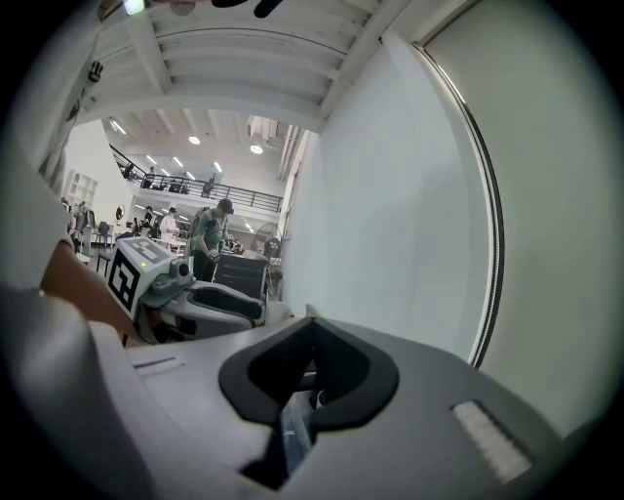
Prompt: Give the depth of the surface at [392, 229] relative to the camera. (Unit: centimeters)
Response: It's 35.6 centimeters away.

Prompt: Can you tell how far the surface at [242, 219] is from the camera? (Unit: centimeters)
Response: Estimated at 614.0 centimeters.

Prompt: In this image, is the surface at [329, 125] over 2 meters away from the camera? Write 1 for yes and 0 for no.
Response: 0

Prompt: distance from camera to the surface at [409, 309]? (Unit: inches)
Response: The camera is 10.2 inches from the surface at [409, 309].

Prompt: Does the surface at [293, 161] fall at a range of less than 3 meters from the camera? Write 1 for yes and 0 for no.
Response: 0

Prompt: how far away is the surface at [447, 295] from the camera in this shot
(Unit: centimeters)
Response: It's about 18.8 centimeters away.

